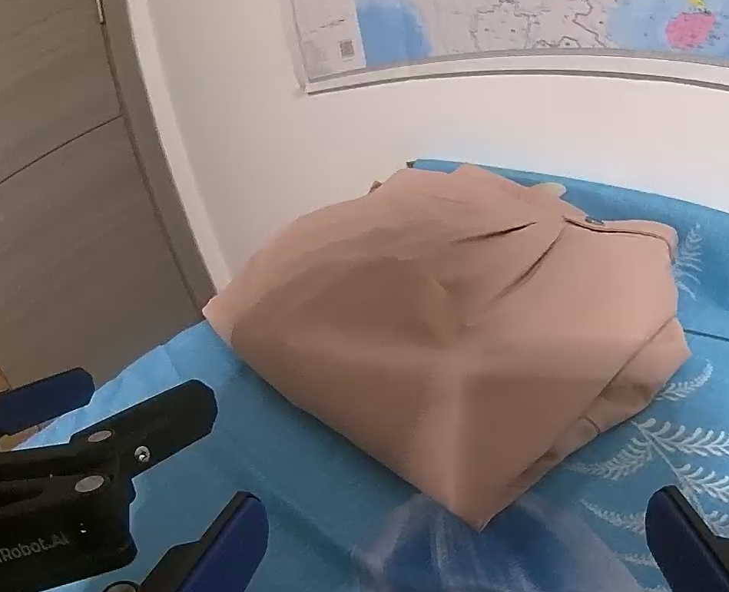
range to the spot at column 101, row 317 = 1094 mm
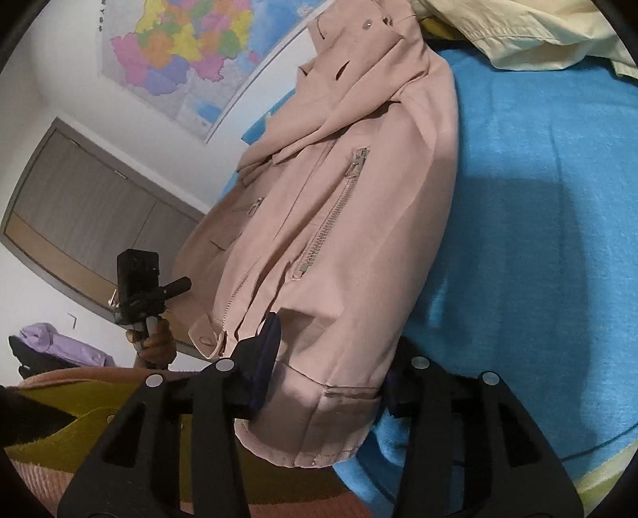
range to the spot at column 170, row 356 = 308 mm
